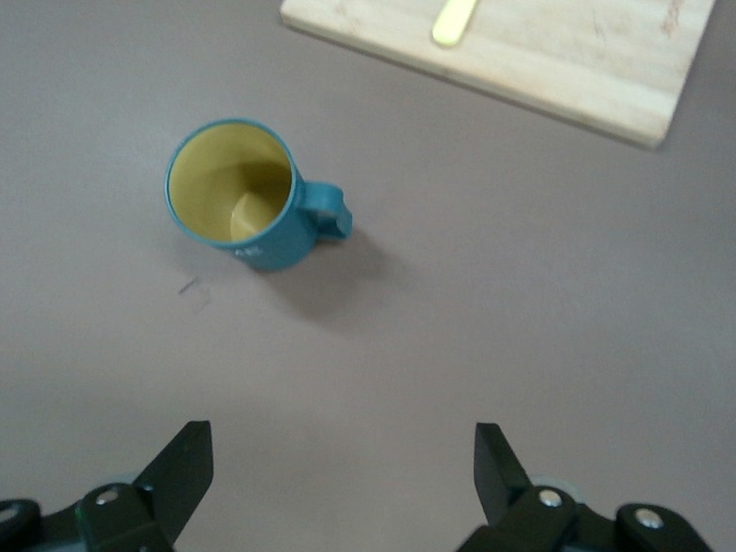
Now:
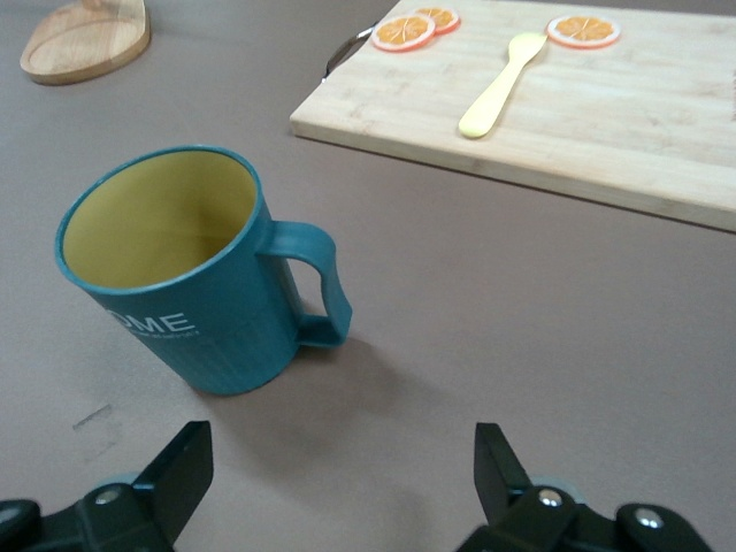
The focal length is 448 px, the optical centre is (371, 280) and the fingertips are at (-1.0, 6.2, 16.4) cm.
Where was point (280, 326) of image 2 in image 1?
[306, 233]
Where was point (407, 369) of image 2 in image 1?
[390, 251]
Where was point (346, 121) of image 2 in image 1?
[333, 18]
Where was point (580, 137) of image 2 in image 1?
[533, 46]
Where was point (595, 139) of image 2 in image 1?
[545, 50]
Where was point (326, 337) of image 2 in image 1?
[335, 233]
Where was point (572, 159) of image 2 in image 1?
[521, 72]
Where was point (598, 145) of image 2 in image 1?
[546, 57]
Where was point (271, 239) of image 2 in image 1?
[304, 197]
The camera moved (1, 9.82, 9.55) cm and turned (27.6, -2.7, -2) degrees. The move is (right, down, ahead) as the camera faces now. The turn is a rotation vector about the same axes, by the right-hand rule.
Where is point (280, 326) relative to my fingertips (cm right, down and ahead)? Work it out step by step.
Match in image 1: (306, 233)
Lens distortion: small
Corrected for the turn = (306, 233) rotated by (-27.6, 2.7, 2) degrees = (322, 455)
Parallax in y = 455 − 326 = 129 px
Pixels from centre = 455 − 280 = 175 px
Depth = (focal length × move down − pixels from centre × move ahead) ÷ parallax = (448 × 9.82 − 175 × 9.55) ÷ 129 = (4399.36 − 1671.25) ÷ 129 = 2728.11 ÷ 129 = 21.1 cm
Right of the camera = (x − centre x) × depth ÷ focal length = (280 − 371) × 21.1 ÷ 448 = -4.3 cm
Down from the camera = (y − centre y) × depth ÷ focal length = (326 − 280) × 21.1 ÷ 448 = 2.2 cm
Offset = (right, down, depth) − fingertips = (-4.3, 2.2, 21.1) − (-1.0, 6.2, 16.4) = (-3.3, -4.0, 4.7) cm
Would the fingertips close on that exact spot? no
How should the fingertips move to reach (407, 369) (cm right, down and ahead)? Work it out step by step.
Match in image 1: (390, 251)
Lens distortion: small
Corrected for the turn = (390, 251) rotated by (-27.6, 2.7, 2) degrees = (411, 480)
Parallax in y = 480 − 369 = 111 px
Pixels from centre = 480 − 280 = 200 px
Depth = (focal length × move down − pixels from centre × move ahead) ÷ parallax = (448 × 9.82 − 200 × 9.55) ÷ 111 = (4399.36 − 1910) ÷ 111 = 2489.36 ÷ 111 = 22.4 cm
Right of the camera = (x − centre x) × depth ÷ focal length = (407 − 371) × 22.4 ÷ 448 = 1.8 cm
Down from the camera = (y − centre y) × depth ÷ focal length = (369 − 280) × 22.4 ÷ 448 = 4.5 cm
Offset = (right, down, depth) − fingertips = (1.8, 4.5, 22.4) − (-1.0, 6.2, 16.4) = (2.8, -1.7, 6.0) cm
Would the fingertips close on that exact spot? no
